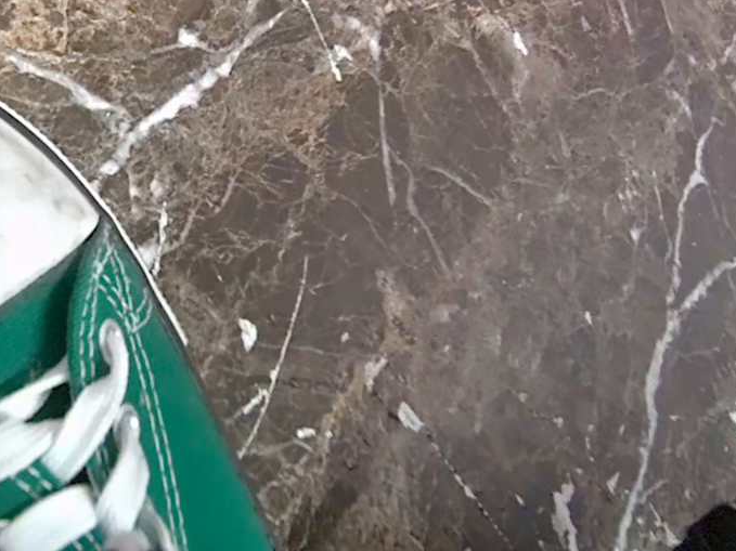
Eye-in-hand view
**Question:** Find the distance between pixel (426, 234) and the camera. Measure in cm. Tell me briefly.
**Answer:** The z-distance from the camera to pixel (426, 234) is 29.3 cm.

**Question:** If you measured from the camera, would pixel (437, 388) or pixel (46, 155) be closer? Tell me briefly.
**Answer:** Between pixel (437, 388) and pixel (46, 155), the one that comes first in depth is pixel (46, 155).

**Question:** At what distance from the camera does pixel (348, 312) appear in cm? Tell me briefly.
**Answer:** From the lens, pixel (348, 312) is about 25.5 cm away.

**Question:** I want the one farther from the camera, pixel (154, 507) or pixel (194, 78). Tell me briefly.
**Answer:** Between pixel (154, 507) and pixel (194, 78), the greater distance from the camera belongs to pixel (194, 78).

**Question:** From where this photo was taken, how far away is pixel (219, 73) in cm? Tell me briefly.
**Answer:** Measured from the camera, pixel (219, 73) is 23.4 cm away.

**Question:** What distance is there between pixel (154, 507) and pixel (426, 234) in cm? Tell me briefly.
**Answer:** A string stretched from pixel (154, 507) to pixel (426, 234) would measure 16.4 cm.

